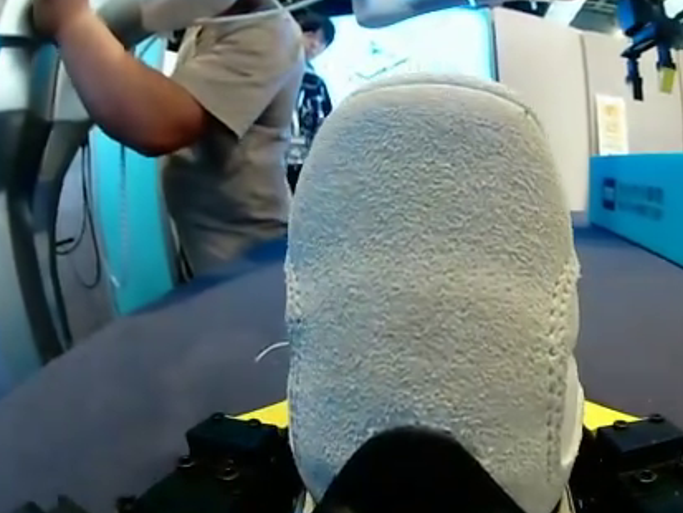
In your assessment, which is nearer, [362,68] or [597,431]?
[597,431]

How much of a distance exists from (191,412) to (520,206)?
0.628 feet

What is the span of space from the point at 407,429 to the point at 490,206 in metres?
0.046

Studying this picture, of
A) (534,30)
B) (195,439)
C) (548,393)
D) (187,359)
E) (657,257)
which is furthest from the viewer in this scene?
(534,30)

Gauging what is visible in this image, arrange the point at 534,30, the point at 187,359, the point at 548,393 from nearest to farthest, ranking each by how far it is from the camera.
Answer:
1. the point at 548,393
2. the point at 187,359
3. the point at 534,30

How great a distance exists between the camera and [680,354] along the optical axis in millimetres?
129

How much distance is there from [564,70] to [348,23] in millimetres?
1319

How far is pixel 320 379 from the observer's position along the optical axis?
2.79 inches

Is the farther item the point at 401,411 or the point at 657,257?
the point at 657,257

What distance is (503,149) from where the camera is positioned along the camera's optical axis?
0.210 feet

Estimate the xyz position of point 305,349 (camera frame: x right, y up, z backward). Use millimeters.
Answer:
(-9, -20, -75)

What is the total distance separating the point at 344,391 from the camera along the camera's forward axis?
0.067 meters

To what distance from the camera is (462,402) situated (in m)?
0.058

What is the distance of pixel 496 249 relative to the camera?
6.2cm

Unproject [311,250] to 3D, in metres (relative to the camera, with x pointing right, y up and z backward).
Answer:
(-0.007, 0.001, -0.078)

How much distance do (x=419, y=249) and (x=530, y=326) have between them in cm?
2.7

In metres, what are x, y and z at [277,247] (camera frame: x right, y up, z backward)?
(-0.116, 0.016, -0.616)

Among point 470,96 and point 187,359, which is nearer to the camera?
point 470,96

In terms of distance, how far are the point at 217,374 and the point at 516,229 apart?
0.676ft

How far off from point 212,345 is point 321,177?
220 millimetres

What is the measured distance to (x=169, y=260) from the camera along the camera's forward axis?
2501 millimetres

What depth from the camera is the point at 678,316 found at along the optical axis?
0.556 ft

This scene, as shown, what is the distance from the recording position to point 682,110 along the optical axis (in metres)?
1.359
